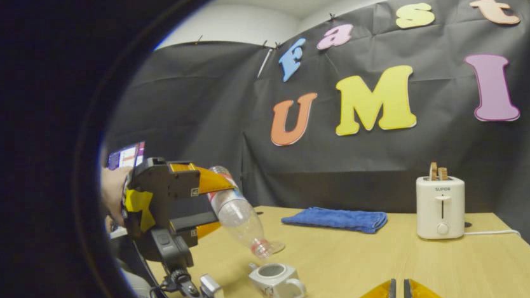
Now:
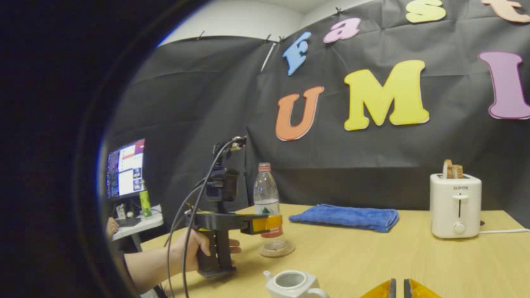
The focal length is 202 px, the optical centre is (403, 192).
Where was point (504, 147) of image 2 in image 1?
[490, 149]
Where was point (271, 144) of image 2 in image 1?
[266, 149]
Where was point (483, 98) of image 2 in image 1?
[469, 101]
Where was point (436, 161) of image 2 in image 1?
[423, 165]
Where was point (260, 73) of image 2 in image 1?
[257, 79]
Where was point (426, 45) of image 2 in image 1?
[414, 50]
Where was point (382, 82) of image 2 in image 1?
[371, 88]
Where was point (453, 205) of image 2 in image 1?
[436, 206]
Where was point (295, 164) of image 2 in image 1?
[289, 168]
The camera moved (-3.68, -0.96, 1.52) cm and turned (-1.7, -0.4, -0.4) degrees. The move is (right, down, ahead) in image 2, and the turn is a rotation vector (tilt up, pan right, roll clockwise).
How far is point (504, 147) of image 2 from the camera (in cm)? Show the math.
In image 1: (490, 149)
Lens distortion: too large to triangulate
Depth ≈ 58.7 cm
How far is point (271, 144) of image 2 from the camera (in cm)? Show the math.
In image 1: (266, 149)
Lens distortion: too large to triangulate
Depth ≈ 88.1 cm
